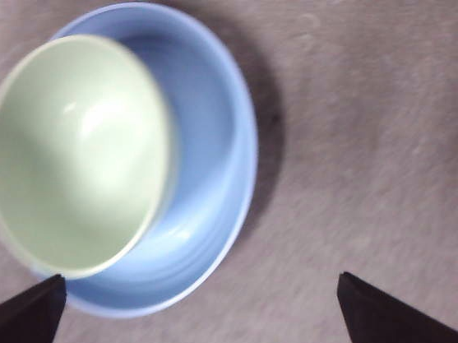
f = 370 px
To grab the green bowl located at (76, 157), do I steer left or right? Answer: The green bowl located at (76, 157)? left.
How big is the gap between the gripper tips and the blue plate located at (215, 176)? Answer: Something like 127 millimetres.
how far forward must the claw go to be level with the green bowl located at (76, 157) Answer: 166 millimetres or so.
